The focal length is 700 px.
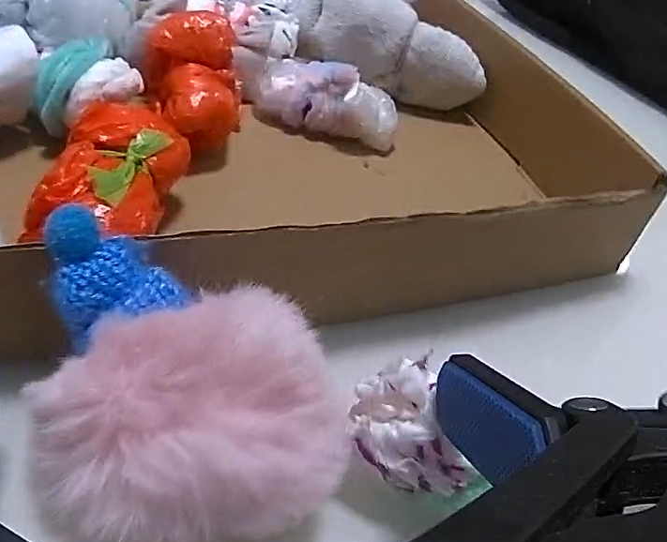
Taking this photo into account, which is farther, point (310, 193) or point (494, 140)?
point (494, 140)

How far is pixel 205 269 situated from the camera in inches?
7.03

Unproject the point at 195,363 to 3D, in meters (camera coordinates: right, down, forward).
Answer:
(-0.027, 0.018, 0.135)

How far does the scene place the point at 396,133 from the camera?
32.3cm

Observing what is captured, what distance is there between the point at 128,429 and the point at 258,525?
36 mm

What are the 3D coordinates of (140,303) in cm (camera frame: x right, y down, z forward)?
(-4.0, 0.7, 14.4)

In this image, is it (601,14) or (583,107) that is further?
(601,14)

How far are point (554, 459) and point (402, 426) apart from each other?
0.081 m

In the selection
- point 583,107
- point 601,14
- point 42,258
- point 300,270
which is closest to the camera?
point 42,258

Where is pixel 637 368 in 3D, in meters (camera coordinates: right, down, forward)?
(0.117, 0.039, 0.251)

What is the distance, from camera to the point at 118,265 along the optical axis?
0.147 m

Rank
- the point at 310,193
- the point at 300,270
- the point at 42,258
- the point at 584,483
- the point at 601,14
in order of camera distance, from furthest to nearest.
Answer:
the point at 601,14
the point at 310,193
the point at 300,270
the point at 42,258
the point at 584,483

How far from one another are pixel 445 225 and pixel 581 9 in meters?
0.371

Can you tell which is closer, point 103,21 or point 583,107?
point 103,21

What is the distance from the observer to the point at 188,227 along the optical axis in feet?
0.767

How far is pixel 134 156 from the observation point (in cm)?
20.7

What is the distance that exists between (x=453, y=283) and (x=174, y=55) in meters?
0.134

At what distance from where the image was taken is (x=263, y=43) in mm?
296

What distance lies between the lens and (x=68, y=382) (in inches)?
5.27

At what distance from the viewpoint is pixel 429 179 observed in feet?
0.987

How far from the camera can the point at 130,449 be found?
0.429 ft

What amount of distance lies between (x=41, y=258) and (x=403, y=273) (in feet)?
0.365

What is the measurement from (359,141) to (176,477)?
206 mm
